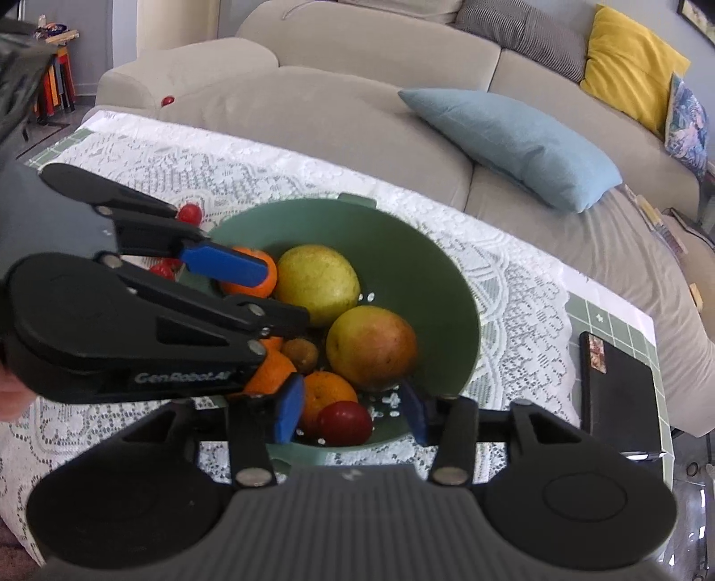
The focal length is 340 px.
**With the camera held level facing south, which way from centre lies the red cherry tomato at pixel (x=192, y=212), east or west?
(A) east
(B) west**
(A) east

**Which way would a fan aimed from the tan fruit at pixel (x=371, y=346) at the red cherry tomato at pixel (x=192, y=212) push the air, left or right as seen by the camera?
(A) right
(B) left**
(B) left

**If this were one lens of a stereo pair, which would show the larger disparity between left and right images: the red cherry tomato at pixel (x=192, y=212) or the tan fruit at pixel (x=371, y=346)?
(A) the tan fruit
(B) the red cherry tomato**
(A) the tan fruit

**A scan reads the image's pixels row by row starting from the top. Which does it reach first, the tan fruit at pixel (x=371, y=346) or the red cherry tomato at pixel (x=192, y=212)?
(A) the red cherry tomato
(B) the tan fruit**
(A) the red cherry tomato

